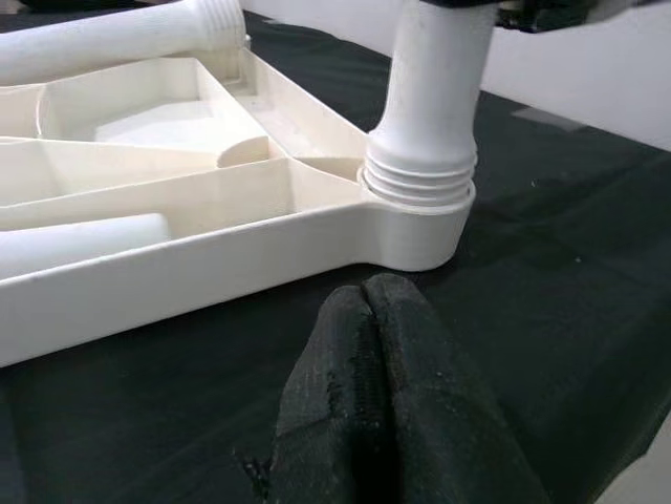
Input: Could you estimate how far the spot at pixel (136, 332) is from the camera?
1. 8.3 cm 2. 79.4 cm 3. 17.6 cm 4. 37.4 cm
Output: 3
Input: Could you estimate how far the spot at pixel (241, 23) is from the camera?
1. 62.6 cm 2. 39.7 cm
Output: 2
Input: Estimate depth: the spot at pixel (225, 310).
1. 9.3 cm 2. 4.7 cm 3. 18.6 cm 4. 37.1 cm
Output: 3
